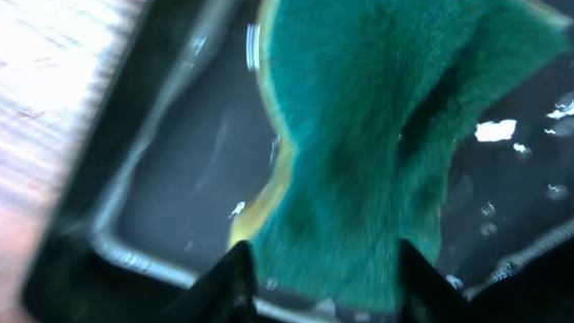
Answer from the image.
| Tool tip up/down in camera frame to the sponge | Up. |
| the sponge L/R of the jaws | Right. |
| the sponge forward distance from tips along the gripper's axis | 0.6 inches. |
